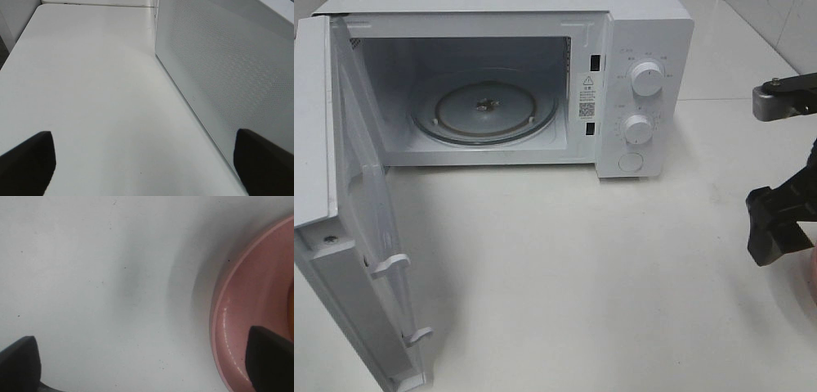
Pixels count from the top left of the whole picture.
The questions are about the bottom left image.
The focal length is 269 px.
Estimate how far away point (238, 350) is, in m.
0.263
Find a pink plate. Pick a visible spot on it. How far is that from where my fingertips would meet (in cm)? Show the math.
Where the fingertips would meet: pixel (138, 350), depth ≈ 12.0 cm
Pink plate: pixel (235, 323), depth ≈ 25.8 cm
Ahead = object depth - fingertip depth = 25.8 - 12.0 = 13.8 cm
Right of the fingertips ≈ 9.2 cm
Down from the fingertips ≈ 1.0 cm
Straight-line distance = √(ahead² + right² + down²) = √(13.8² + 9.2² + 1.0²) = 16.6 cm
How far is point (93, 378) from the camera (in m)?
0.262
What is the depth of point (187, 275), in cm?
25.1
